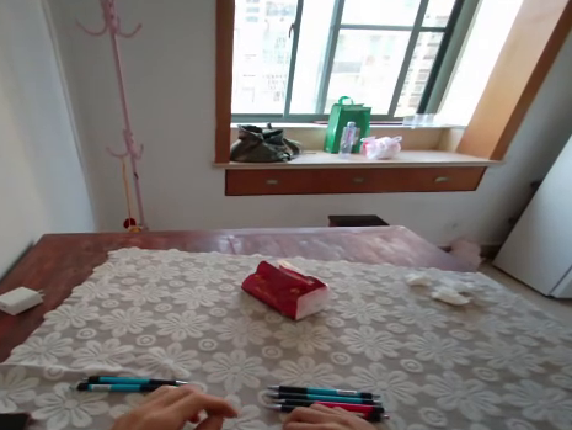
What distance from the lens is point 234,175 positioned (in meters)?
2.02

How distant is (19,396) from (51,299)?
26.0cm

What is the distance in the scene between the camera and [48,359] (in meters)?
0.44

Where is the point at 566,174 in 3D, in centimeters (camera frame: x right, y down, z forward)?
(122.1, -20.1, 202.6)

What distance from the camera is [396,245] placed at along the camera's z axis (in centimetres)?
100.1

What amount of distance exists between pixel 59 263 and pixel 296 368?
58.8 cm

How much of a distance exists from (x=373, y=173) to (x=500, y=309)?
1.48m

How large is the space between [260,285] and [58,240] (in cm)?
59.7

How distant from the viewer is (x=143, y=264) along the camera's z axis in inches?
30.40

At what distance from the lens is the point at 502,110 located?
225.4 centimetres

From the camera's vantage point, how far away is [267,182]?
6.687 ft

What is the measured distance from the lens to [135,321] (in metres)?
0.56

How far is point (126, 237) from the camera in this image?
95.1 cm

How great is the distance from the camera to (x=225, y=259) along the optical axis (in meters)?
0.83

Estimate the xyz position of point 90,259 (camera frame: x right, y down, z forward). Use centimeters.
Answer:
(-43.7, 12.4, 79.2)

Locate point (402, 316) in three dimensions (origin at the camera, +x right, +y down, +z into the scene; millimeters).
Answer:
(196, 226, 650)

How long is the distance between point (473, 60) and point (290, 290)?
2485mm

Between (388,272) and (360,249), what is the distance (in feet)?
0.49
